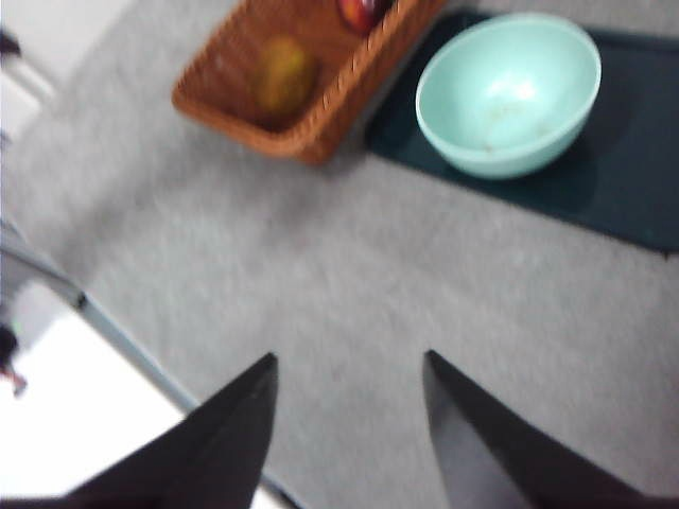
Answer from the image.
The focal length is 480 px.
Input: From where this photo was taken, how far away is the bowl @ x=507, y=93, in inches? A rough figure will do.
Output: 15 in
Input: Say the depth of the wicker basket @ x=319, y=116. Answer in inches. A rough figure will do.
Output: 15 in
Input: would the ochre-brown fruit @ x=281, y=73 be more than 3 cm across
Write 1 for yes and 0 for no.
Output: 1
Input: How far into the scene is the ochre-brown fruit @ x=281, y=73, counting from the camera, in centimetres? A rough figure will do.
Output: 43 cm
